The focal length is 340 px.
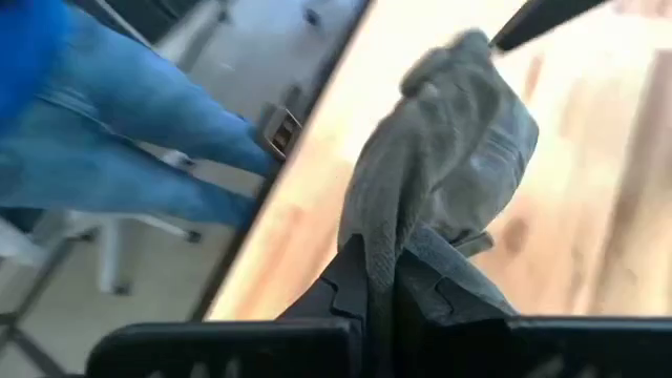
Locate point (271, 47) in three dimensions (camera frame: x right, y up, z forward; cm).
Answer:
(-33.0, 68.0, 161.6)

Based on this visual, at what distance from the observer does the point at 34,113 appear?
532 mm

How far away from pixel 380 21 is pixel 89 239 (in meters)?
1.711

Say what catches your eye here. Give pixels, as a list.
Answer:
- grey hat (452,158)

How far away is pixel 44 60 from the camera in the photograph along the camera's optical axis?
1.698 feet

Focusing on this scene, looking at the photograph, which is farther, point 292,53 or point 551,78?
point 292,53

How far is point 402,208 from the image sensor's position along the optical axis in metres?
0.097

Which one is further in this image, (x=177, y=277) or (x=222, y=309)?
(x=177, y=277)

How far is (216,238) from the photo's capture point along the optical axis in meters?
1.305

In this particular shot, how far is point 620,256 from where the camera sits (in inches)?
10.71

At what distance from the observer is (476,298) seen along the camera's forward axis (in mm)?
65

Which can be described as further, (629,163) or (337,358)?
(629,163)

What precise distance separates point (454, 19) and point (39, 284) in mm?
2099

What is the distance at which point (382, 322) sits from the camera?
79mm

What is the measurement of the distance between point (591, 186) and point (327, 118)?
28.0 cm

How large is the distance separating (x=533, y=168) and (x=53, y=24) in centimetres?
70.0

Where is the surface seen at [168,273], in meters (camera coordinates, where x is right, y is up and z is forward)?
(-0.677, -0.329, 1.327)

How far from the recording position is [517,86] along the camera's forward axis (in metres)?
0.357
